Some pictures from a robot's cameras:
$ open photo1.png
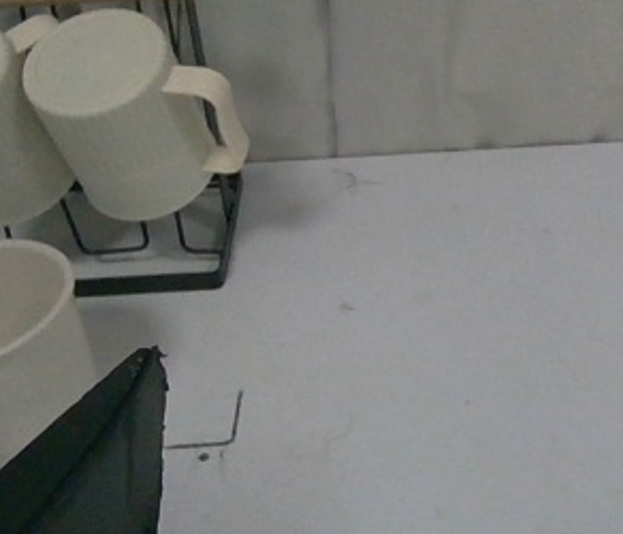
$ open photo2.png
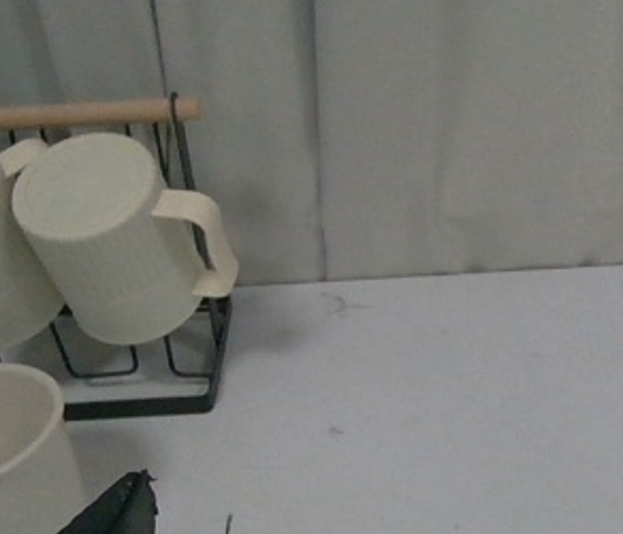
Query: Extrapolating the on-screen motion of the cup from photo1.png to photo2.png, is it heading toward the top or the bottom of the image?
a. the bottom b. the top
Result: a.
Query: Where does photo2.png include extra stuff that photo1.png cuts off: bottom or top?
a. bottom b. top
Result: b.
